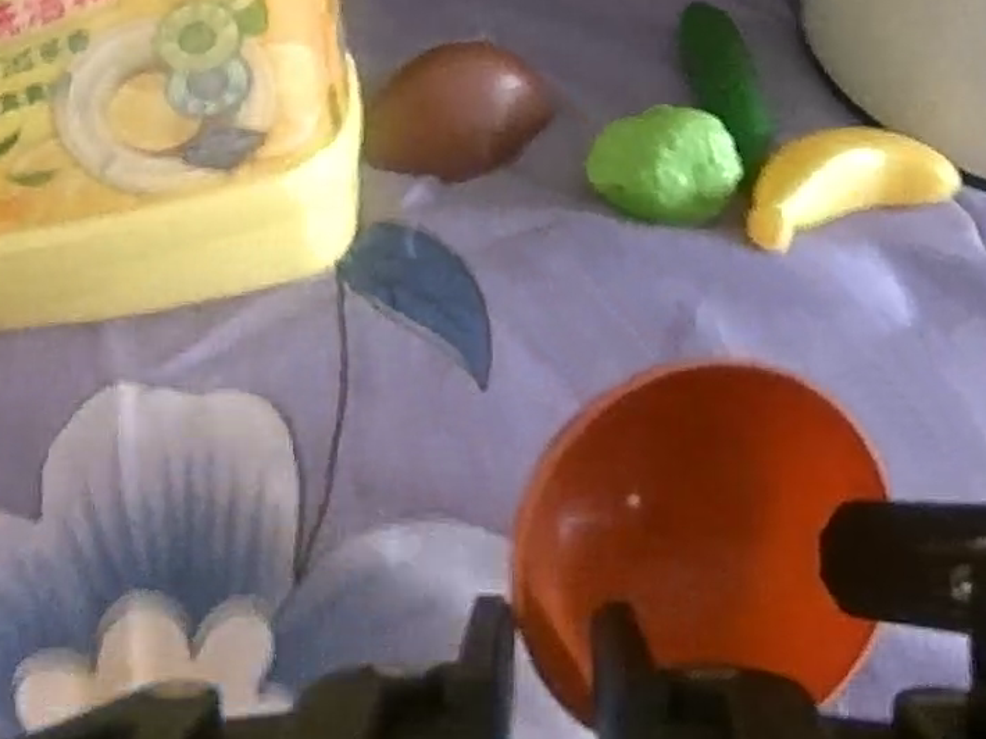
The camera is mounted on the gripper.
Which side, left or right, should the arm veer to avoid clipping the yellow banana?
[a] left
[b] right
a
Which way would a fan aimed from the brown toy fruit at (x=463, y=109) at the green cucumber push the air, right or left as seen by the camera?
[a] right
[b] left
a
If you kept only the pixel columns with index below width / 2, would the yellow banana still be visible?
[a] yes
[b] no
b
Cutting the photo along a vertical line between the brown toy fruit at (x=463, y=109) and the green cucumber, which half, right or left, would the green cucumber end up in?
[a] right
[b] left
a
